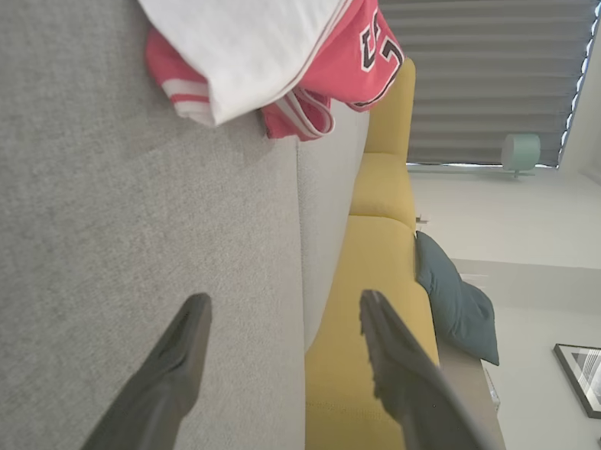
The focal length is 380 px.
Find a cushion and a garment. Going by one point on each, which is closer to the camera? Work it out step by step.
Cushion: at (462, 309), depth ≈ 136.3 cm
Garment: at (349, 76), depth ≈ 21.2 cm
Depths: 21.2 < 136.3
Closer to the camera: garment
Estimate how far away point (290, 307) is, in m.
0.39
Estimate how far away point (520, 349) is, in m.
1.77
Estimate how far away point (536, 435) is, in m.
1.37
